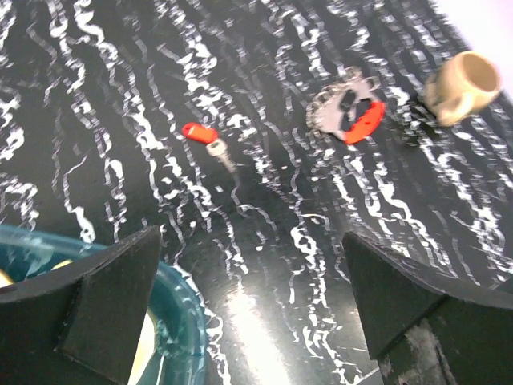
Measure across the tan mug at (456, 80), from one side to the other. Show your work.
Actual size ≈ 9.7 cm
Edge pixels: (445, 63), (477, 111)
Apparent size = √((477 − 445)² + (111 − 63)²) = 58 px
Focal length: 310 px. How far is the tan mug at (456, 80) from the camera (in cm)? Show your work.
Depth = focal length × actual size / apparent size = 310 × 9.7 / 58 = 51.8 cm
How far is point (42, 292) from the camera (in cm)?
7.1
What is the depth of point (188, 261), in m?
0.379
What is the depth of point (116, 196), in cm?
38.7
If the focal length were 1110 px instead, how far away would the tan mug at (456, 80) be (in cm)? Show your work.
Depth = focal length × actual size / apparent size = 1110 × 9.7 / 58 = 185.6 cm
